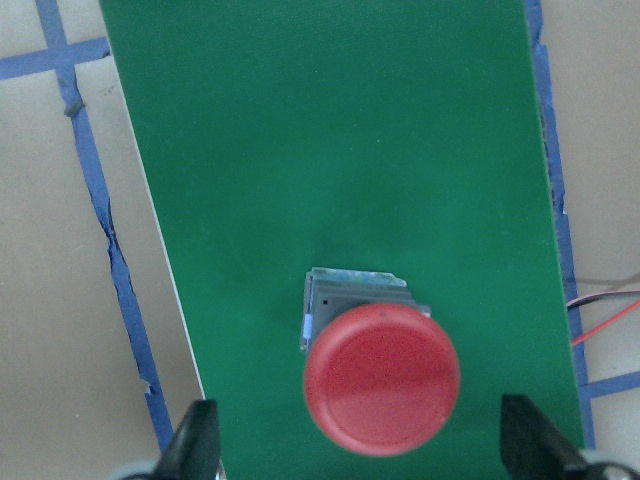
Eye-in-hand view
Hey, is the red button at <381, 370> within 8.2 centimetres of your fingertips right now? Yes
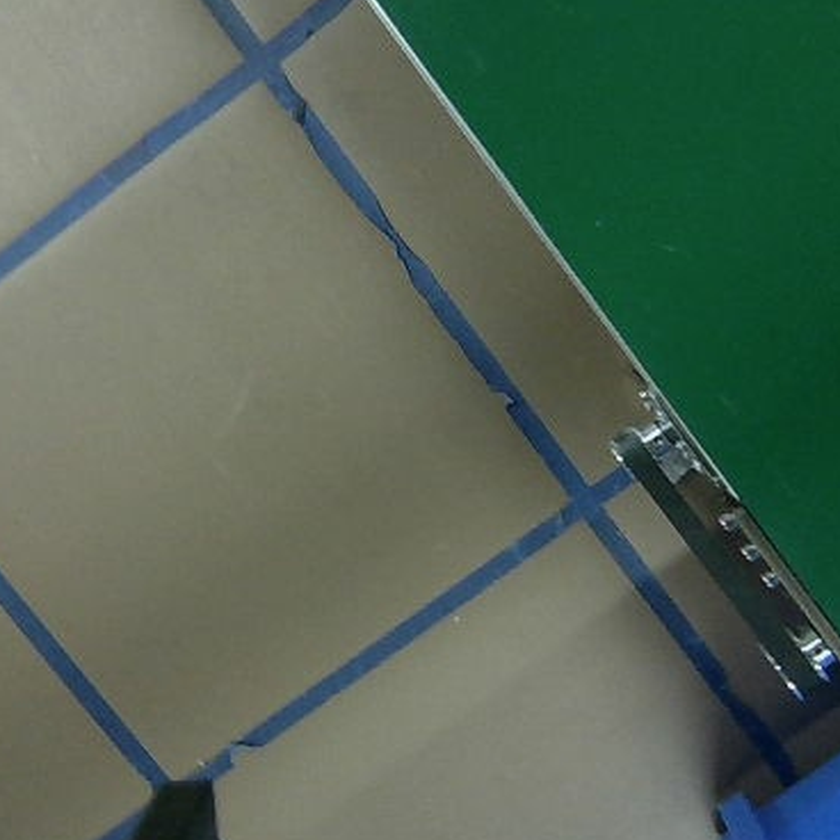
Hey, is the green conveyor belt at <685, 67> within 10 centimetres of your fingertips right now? No
